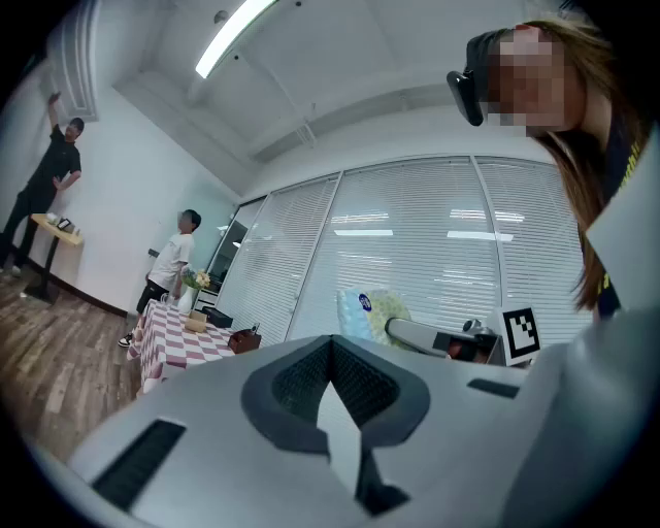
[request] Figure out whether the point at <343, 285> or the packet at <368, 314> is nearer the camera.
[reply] The packet at <368, 314>.
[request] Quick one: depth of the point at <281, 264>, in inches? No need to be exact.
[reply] 49 in.
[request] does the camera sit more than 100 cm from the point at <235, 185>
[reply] Yep.
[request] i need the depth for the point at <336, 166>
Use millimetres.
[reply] 1498 mm.
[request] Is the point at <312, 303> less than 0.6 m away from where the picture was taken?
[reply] Nope.
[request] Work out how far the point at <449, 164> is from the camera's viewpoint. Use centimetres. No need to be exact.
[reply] 92 cm.
